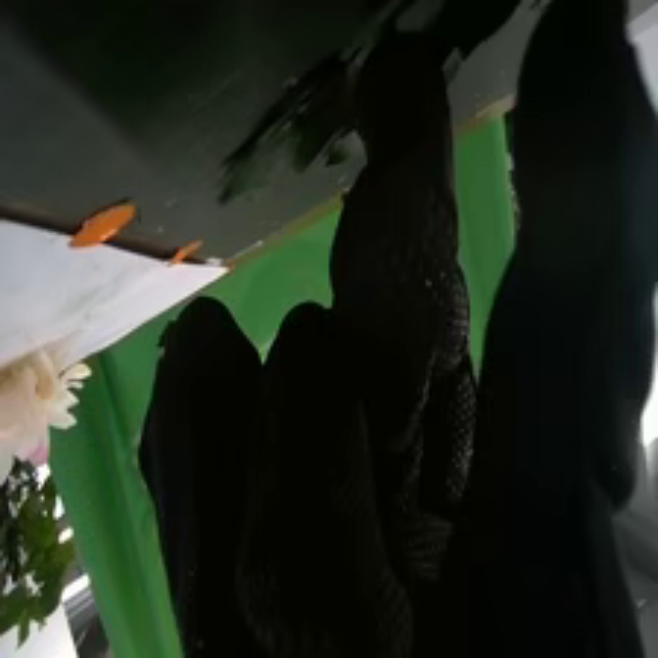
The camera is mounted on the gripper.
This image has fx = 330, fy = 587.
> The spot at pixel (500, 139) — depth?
1.33m.
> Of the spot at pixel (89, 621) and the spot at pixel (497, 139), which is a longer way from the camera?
The spot at pixel (89, 621).
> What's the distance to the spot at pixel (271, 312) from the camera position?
1.23m.
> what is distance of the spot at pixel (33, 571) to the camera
2.39m.
